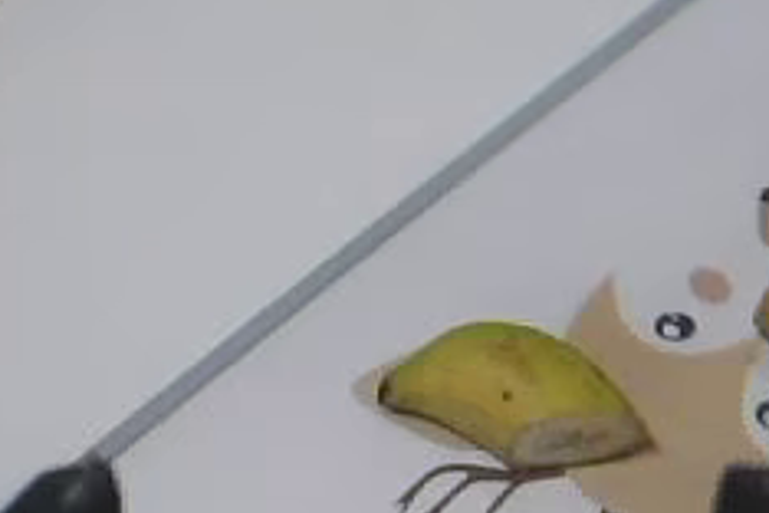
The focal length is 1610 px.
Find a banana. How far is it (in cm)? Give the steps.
Position in the image: (507, 386)
Endpoints: (423, 348), (636, 452)
Apparent span = sqrt((636 - 423)^2 + (452 - 348)^2) = 237 px
Real span ≈ 6.6 cm
Distance = focal length * real span / apparent span = 1610 * 6.6 / 237 = 44.8 cm
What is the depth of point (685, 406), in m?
0.462
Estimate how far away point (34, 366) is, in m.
0.510
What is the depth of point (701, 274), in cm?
48.5
